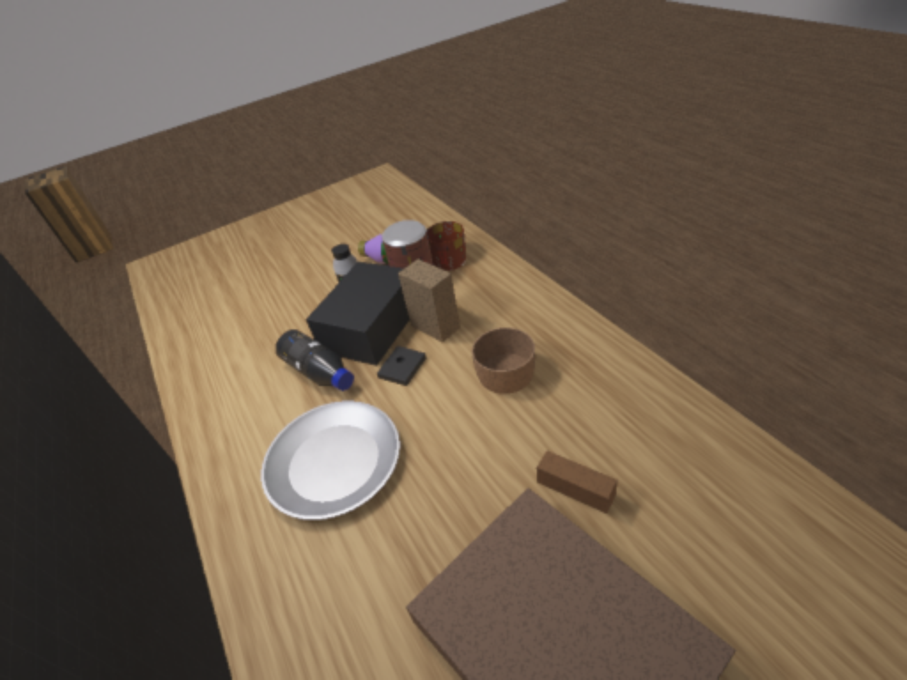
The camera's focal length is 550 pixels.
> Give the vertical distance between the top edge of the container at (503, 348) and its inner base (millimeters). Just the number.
47
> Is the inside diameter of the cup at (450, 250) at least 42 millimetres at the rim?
Yes.
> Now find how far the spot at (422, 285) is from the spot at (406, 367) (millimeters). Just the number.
122
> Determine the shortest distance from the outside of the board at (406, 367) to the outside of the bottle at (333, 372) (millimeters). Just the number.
34
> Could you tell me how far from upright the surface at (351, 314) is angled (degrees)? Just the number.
90
